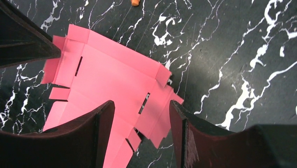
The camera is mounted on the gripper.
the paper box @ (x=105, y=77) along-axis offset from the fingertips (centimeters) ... 7.5
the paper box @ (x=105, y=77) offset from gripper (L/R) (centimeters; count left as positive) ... 5.7
